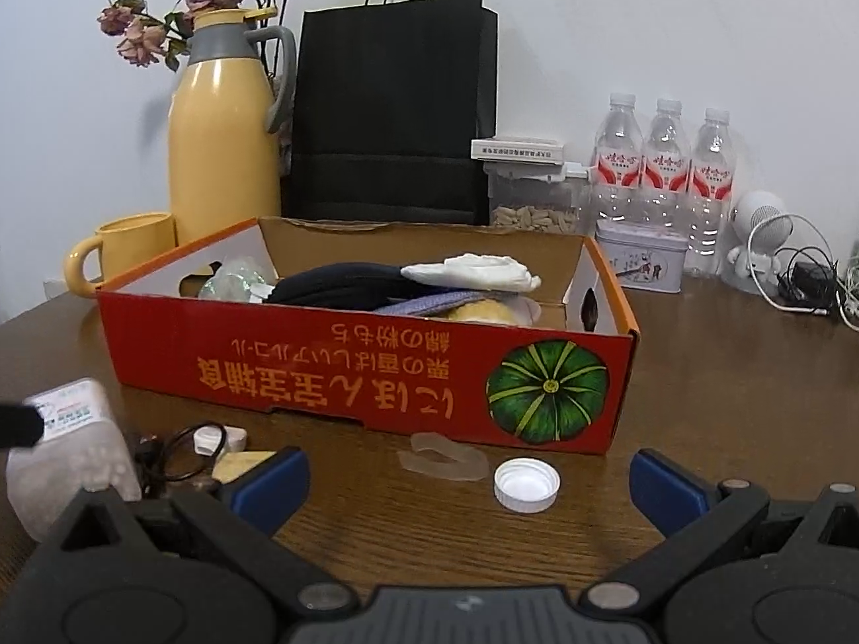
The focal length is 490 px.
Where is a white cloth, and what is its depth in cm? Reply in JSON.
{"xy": [464, 272], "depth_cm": 27.3}
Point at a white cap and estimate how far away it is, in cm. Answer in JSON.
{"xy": [527, 483], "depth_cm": 21.6}
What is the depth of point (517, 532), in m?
0.200
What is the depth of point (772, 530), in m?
0.076
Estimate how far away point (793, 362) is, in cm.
37.1
